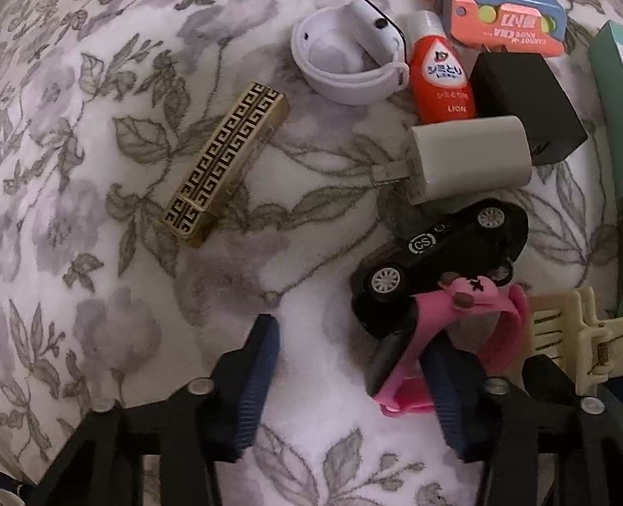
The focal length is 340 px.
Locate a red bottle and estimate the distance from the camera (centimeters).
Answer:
(439,78), 12.7 centimeters

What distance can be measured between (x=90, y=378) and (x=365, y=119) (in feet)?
0.679

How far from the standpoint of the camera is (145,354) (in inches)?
6.03

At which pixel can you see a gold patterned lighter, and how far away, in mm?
(228, 165), 142 mm

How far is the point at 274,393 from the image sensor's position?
141 mm

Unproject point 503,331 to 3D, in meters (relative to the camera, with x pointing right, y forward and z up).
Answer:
(0.072, 0.110, -0.031)

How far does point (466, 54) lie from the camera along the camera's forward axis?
145 mm

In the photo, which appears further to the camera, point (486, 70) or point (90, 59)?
point (90, 59)

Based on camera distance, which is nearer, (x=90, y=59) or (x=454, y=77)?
(x=454, y=77)

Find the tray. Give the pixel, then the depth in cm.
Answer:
(616, 165), 12.1 cm

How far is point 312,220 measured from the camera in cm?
14.8

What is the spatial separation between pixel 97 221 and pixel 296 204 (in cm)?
12.0

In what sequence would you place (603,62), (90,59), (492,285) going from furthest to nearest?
(90,59), (603,62), (492,285)

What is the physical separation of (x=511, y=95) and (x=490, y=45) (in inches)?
1.96

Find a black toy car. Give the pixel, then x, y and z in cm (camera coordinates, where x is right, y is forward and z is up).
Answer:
(434,259), at (4.1, 10.8, -0.3)

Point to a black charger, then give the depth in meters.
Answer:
(528, 100), 0.111 meters

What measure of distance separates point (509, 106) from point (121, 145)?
20.4 centimetres

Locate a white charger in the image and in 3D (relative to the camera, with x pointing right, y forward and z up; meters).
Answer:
[468, 160], at (0.052, 0.101, 0.031)

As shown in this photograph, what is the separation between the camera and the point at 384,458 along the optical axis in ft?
0.426

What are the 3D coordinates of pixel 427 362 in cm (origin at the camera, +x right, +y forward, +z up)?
(3.6, 9.9, -3.5)

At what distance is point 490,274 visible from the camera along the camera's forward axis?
0.110 metres

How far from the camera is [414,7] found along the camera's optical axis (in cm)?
15.4

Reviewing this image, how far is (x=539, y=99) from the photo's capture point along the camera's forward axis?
0.110 meters
